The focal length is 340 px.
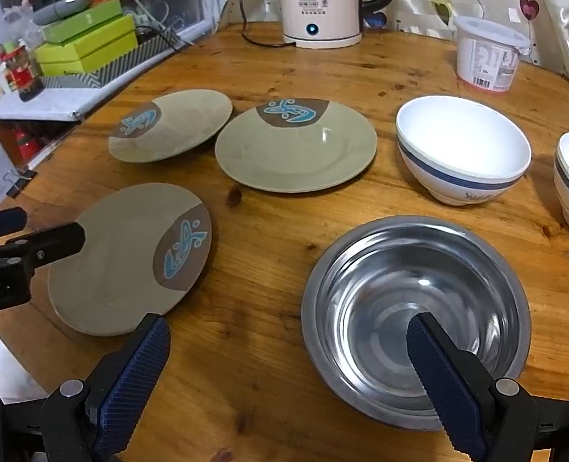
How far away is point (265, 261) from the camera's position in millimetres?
242

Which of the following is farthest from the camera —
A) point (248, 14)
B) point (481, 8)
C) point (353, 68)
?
point (248, 14)

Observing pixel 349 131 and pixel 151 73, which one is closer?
pixel 349 131

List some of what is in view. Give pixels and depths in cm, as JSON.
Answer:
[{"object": "steel bowl", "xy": [376, 318], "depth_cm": 19.7}]

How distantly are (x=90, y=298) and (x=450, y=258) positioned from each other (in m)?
0.257

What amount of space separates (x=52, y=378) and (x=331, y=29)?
0.587 m

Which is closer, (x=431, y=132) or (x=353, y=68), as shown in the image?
(x=431, y=132)

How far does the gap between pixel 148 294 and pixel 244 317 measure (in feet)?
0.237

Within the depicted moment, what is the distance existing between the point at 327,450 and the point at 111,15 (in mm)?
759

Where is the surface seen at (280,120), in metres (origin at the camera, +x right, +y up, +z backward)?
(-0.004, 0.115, -0.340)

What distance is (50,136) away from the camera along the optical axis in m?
0.934

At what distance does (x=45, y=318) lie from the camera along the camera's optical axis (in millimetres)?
223

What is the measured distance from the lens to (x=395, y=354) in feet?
0.603

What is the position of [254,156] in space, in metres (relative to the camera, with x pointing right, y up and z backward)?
(-0.028, 0.069, -0.308)

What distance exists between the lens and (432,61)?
460 millimetres

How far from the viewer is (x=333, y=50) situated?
1.659 feet

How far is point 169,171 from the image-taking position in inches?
12.77

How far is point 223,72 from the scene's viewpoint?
47.5 centimetres
